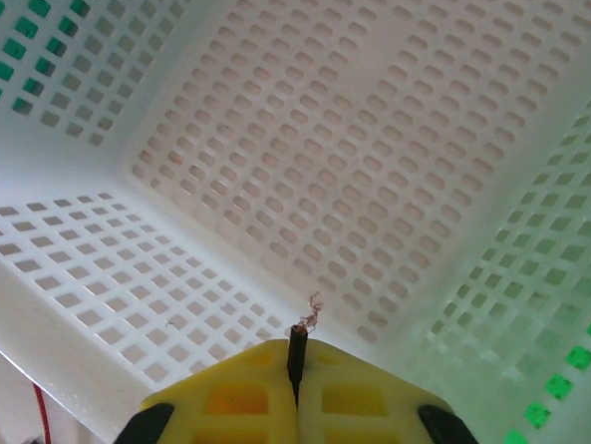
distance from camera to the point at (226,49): 22.1 cm
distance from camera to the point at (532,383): 12.1 cm
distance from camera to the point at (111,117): 21.1 cm
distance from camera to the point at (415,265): 20.2 cm
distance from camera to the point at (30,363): 12.1 cm
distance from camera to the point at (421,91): 20.5 cm
